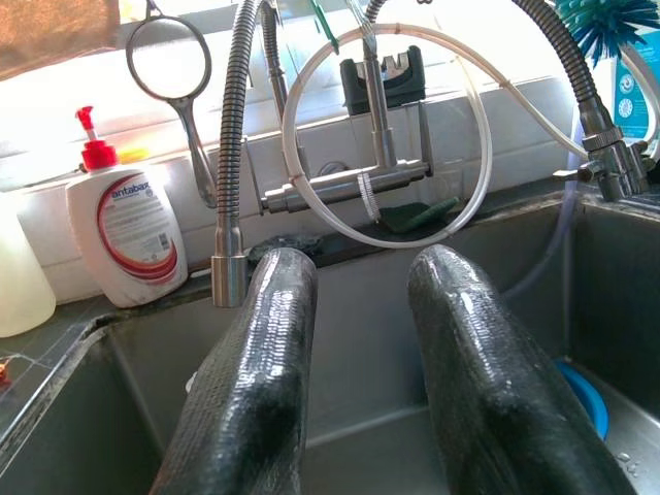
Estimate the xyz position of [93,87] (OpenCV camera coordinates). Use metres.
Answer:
(-0.284, -0.188, 0.477)

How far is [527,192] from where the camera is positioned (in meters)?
0.497

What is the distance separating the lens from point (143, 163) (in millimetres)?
444

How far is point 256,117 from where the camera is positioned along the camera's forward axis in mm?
441

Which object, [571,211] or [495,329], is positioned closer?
[495,329]

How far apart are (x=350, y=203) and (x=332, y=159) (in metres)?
0.063

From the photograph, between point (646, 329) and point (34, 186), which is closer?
point (646, 329)

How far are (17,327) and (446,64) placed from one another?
0.580 metres

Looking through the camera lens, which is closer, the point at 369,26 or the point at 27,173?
the point at 369,26

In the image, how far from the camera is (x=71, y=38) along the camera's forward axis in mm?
395

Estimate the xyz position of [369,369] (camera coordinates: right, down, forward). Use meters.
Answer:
(0.042, 0.146, 0.484)

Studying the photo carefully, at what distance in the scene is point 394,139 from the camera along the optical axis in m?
0.442

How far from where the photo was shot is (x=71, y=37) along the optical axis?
39.5cm

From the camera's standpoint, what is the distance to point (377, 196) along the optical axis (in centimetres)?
47.1

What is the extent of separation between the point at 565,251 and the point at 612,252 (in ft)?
0.197

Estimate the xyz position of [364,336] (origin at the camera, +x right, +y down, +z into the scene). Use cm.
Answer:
(3.5, 10.4, 46.9)

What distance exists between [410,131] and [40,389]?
0.417m

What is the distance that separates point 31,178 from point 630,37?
2.013ft

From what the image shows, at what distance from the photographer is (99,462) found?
333 millimetres

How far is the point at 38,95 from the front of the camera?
469mm

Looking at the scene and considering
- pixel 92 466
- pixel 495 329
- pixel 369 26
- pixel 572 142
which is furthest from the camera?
pixel 572 142

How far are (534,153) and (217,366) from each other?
0.543 m

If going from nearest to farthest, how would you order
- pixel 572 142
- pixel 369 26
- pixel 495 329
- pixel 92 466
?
pixel 495 329, pixel 92 466, pixel 369 26, pixel 572 142
